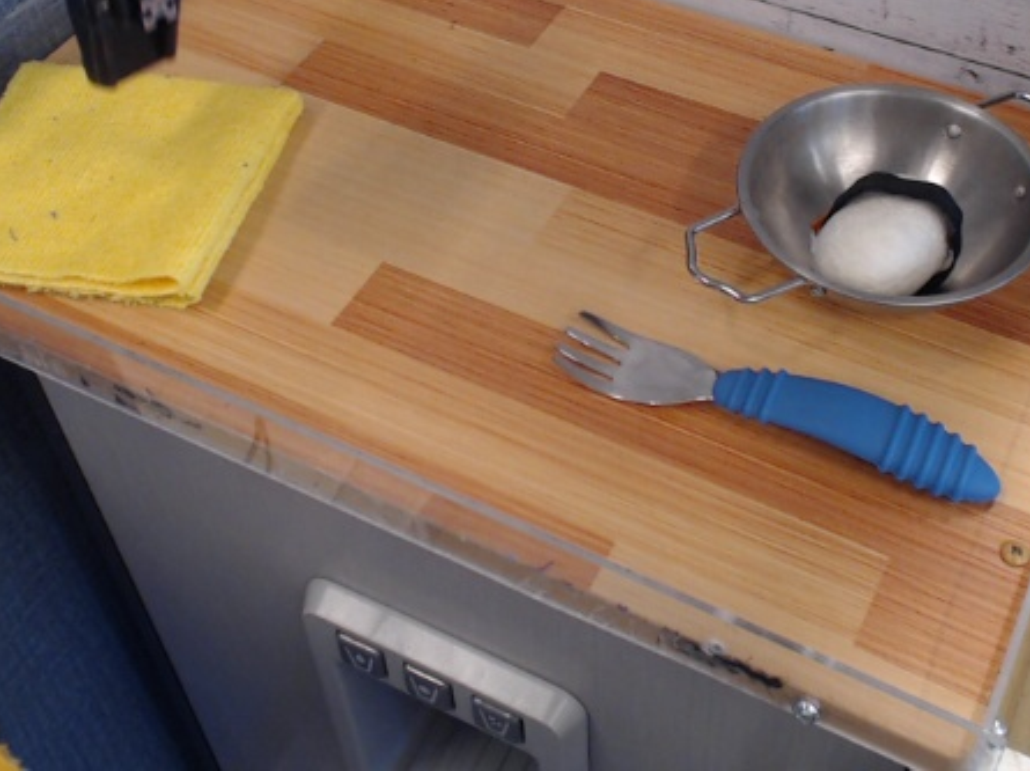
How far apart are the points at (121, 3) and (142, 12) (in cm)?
1.1
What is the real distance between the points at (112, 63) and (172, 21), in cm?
2.1
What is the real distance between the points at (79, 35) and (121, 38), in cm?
1.3
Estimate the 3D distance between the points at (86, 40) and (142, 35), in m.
0.02
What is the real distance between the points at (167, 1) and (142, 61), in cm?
4.3
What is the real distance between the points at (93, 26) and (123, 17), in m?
0.009
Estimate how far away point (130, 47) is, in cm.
41.1
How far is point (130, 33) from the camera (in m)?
0.41
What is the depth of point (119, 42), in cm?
40.6
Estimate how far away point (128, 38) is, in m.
0.41
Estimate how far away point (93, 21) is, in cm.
38.3
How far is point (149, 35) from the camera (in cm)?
41.3
